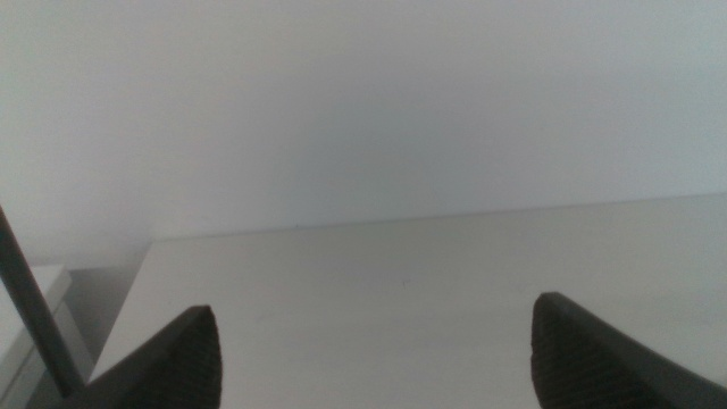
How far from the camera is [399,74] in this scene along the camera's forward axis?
562 mm

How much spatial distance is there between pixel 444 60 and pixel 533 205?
21.7 centimetres

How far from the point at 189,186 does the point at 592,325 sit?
556 millimetres

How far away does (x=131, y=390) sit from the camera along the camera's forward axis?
0.268ft

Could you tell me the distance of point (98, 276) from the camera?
64.0 centimetres

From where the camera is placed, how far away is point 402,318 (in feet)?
1.610

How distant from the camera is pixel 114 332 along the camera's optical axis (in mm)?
491

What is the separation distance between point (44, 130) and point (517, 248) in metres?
0.531

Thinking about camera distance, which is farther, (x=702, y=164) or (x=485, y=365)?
(x=702, y=164)

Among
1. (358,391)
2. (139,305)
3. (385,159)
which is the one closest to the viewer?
(358,391)

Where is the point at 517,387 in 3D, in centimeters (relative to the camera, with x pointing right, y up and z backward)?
(12.4, -14.8, -41.5)

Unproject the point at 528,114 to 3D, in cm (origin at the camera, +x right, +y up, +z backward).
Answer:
(18.9, 10.3, -58.9)

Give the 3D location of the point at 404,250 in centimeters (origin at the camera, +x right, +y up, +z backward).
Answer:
(4.8, -5.3, -58.7)

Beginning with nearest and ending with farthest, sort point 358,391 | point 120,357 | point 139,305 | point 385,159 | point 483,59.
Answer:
point 358,391, point 120,357, point 139,305, point 483,59, point 385,159

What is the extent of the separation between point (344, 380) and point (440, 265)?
0.593 ft

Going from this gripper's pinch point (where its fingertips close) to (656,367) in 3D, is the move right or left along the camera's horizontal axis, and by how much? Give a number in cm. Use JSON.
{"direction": "right", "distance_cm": 4.3}

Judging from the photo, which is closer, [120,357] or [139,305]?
[120,357]

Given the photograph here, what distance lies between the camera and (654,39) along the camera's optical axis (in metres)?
0.562

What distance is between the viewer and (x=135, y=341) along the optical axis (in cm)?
47.9

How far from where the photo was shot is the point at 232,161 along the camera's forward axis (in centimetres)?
58.7

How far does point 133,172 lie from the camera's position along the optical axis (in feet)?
1.911

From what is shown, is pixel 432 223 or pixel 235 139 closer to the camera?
pixel 235 139

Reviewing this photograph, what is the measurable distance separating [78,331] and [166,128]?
0.287 m

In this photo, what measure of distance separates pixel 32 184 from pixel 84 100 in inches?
4.76

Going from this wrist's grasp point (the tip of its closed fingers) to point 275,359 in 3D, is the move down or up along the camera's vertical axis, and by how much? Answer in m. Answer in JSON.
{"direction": "down", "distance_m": 0.106}

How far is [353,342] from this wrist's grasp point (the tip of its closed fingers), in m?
0.361

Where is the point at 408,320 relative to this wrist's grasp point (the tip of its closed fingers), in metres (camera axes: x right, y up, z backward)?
(0.039, -0.079, -0.368)
